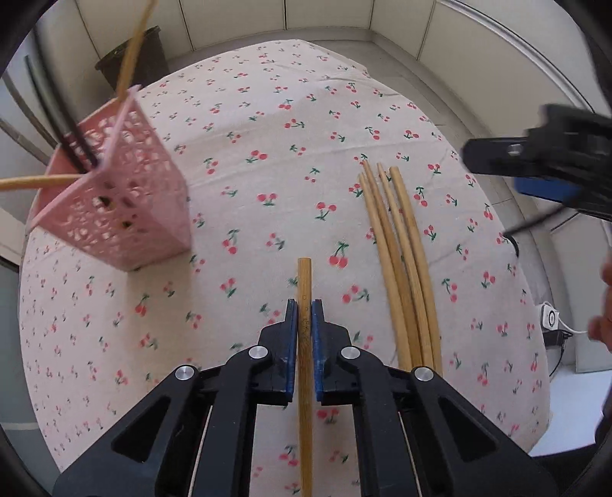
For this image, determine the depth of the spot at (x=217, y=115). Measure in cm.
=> Close to 19.8 cm.
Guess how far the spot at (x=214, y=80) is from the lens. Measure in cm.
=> I'd estimate 22.7 cm.
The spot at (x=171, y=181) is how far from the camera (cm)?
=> About 14.5 cm from the camera.
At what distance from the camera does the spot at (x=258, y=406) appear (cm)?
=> About 12.3 cm.
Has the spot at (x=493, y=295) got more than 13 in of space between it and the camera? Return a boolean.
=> false
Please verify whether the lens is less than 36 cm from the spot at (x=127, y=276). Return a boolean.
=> true
